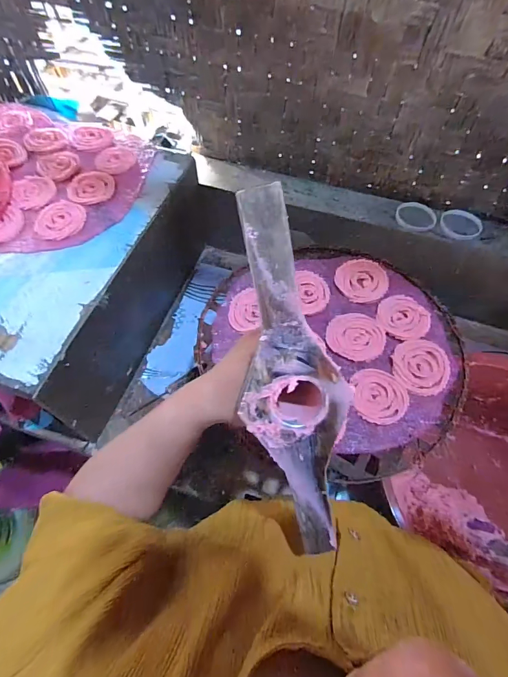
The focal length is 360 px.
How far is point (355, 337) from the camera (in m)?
0.54
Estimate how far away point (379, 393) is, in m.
0.49
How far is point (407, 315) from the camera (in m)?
0.56
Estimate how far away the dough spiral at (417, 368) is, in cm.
51.5
